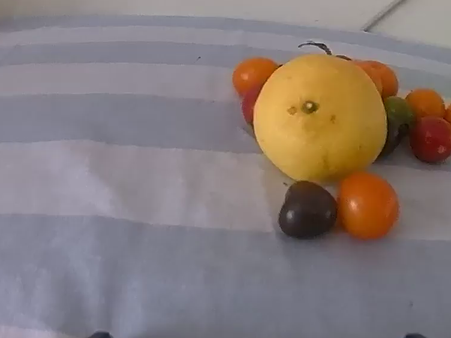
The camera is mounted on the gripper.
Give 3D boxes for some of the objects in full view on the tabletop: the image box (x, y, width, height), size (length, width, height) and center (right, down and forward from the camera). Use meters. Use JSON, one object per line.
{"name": "dark green tomato", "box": [278, 181, 60, 58], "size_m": [0.024, 0.021, 0.021], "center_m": [0.037, 0.022, 0.200]}

